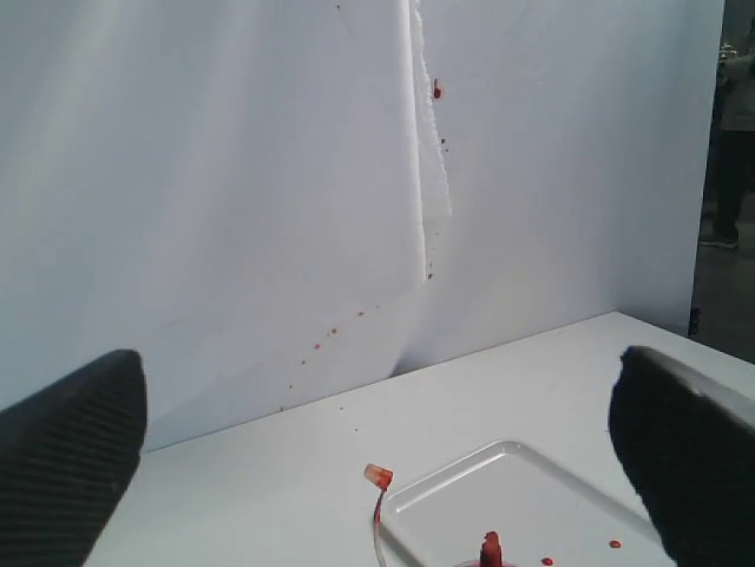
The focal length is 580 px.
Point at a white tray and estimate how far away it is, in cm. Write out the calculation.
Position in the image: (504, 489)
Edges: (383, 503), (618, 503)
Size in the image = 618 − 383 = 235 px
True size ≈ 21.3 cm
Distance from the camera = focal length × true size ÷ size in the image = 580 × 21.3 ÷ 235 = 52.6 cm
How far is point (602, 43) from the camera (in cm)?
74.1
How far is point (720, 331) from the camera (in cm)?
105.6
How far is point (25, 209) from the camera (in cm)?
49.2
